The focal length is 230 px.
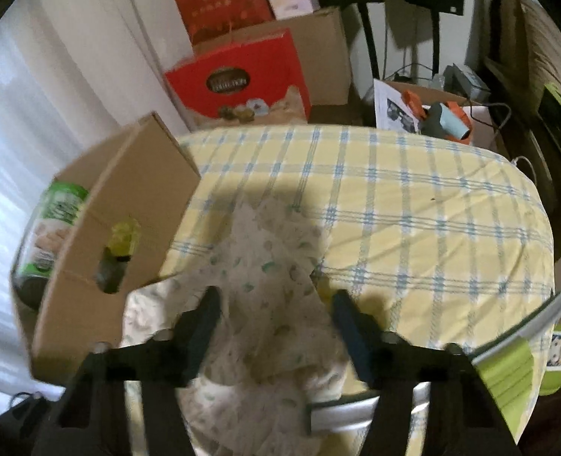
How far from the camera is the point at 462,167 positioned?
0.161 meters

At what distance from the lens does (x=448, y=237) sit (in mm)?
138

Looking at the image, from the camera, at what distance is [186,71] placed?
0.438m

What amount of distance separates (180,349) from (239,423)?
0.087 metres

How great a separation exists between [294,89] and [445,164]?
0.399 metres

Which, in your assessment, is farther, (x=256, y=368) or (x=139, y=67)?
(x=139, y=67)

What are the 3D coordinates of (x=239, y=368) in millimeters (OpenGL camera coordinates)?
(-22, -76, -108)

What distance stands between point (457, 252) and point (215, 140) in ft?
0.927

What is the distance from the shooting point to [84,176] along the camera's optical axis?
0.261 metres

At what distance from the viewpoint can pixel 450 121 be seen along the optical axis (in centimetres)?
37.9

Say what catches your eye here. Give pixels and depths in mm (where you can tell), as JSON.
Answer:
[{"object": "green lunch box", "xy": [560, 357]}, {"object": "green can", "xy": [56, 222]}, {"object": "cloth", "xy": [267, 259], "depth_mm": 118}, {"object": "green-handled squeegee", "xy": [507, 368]}]

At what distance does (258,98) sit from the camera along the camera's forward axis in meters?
0.492

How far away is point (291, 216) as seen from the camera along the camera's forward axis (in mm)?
179

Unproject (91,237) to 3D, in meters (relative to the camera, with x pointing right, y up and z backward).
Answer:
(-0.130, -0.006, -0.121)

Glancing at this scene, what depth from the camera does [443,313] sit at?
11.4 centimetres

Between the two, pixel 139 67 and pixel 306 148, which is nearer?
pixel 306 148

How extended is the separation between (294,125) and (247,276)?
19.3 centimetres

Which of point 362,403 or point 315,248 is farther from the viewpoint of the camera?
point 315,248
